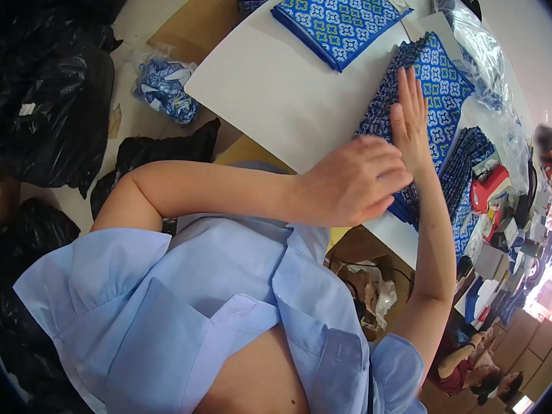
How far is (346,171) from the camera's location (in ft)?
0.63

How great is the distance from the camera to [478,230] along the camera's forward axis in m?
0.44

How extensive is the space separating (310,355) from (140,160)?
886mm

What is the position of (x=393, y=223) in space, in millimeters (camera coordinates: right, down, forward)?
(231, 34, 370)

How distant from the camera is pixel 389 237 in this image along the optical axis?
0.38 metres

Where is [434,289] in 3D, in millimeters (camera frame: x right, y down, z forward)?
(233, 123, 230)

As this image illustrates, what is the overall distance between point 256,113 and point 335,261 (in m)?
0.65

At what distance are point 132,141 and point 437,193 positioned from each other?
100.7cm

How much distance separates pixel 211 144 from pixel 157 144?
0.23m

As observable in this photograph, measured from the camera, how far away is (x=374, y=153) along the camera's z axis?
0.20 m

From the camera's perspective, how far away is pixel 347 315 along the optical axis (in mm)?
197

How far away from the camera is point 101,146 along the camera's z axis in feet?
2.83

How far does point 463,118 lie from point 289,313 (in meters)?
0.58

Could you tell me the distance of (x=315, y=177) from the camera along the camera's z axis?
21.0 centimetres

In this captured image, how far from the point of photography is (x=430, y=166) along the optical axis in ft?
0.78

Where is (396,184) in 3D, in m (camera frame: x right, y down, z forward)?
(0.120, -0.022, 0.186)

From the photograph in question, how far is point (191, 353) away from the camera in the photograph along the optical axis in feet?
0.29
